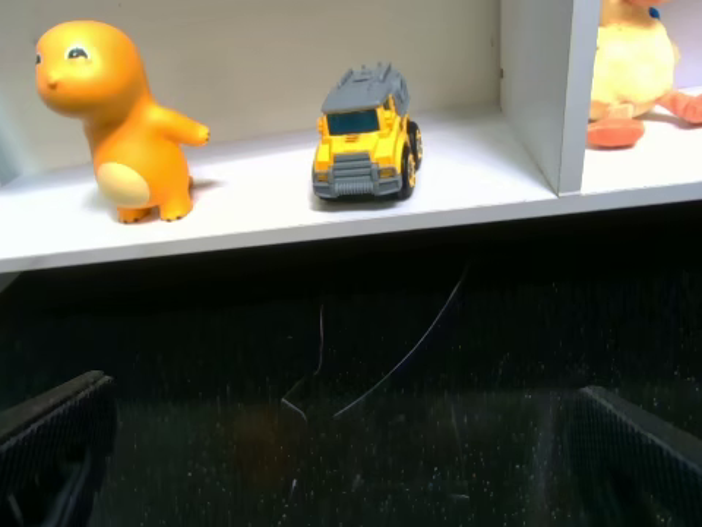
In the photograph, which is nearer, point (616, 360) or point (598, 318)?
point (616, 360)

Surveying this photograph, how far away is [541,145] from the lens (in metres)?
0.30

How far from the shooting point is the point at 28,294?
0.47m

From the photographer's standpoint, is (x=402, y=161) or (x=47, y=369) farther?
(x=47, y=369)

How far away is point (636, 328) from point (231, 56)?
39.4 cm

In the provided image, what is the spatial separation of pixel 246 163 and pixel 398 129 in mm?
174

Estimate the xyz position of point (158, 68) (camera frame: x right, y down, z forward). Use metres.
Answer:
(-0.186, -0.189, 0.444)

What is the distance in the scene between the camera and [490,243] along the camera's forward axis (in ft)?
1.36

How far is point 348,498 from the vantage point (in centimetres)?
24.2

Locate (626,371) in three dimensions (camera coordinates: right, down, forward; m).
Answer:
(0.159, 0.062, 0.284)

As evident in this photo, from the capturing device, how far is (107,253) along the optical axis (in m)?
0.33

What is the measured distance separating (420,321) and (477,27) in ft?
0.85

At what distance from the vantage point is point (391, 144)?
286mm

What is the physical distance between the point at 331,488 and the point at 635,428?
19.8cm

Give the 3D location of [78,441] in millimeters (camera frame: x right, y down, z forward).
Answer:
(-49, 32, 81)

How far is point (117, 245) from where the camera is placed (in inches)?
12.76

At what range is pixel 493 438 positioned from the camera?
259mm

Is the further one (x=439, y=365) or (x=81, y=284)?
(x=81, y=284)

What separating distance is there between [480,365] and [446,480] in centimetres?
8.3

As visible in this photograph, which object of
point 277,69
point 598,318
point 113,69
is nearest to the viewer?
point 113,69

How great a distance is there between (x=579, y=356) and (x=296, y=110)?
0.33 meters

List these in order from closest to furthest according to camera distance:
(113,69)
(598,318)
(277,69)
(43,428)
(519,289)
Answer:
(43,428) < (113,69) < (598,318) < (519,289) < (277,69)

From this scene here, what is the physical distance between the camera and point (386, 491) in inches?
9.53
